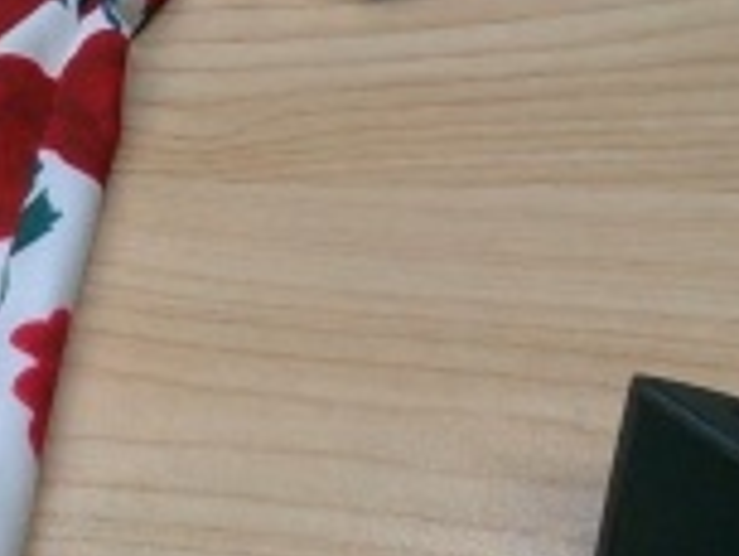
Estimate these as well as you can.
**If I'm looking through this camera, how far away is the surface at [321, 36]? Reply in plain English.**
18.9 cm from the camera.

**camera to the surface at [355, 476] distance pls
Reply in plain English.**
Depth: 12.2 cm.

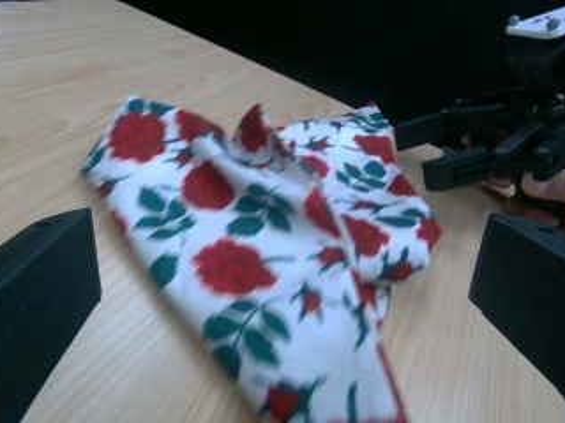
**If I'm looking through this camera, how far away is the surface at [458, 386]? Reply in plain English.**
19.0 cm from the camera.

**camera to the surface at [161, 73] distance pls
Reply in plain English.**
Depth: 37.4 cm.

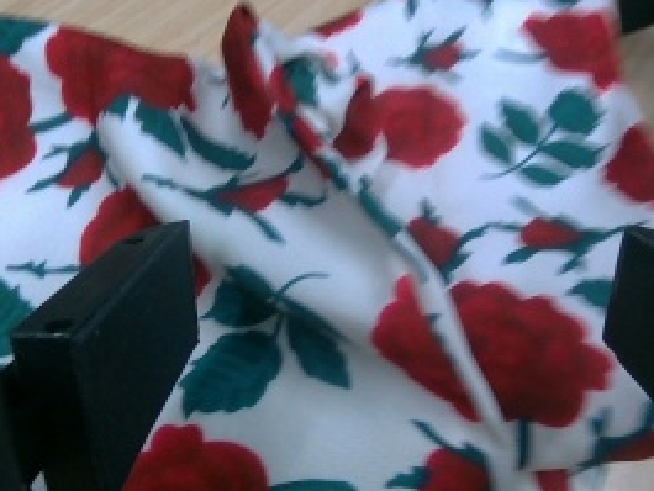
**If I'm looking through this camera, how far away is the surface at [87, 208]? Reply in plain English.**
12.2 cm from the camera.

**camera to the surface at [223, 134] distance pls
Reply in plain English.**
Depth: 12.1 cm.

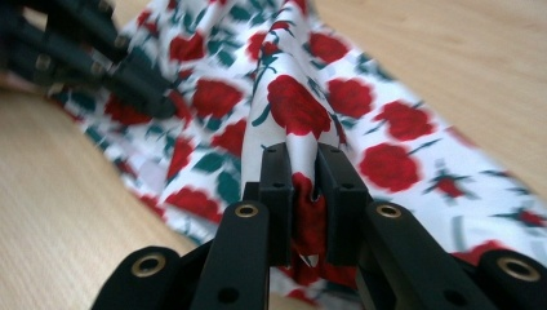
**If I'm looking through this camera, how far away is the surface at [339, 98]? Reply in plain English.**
18.2 cm from the camera.

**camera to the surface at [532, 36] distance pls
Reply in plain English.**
Depth: 23.3 cm.

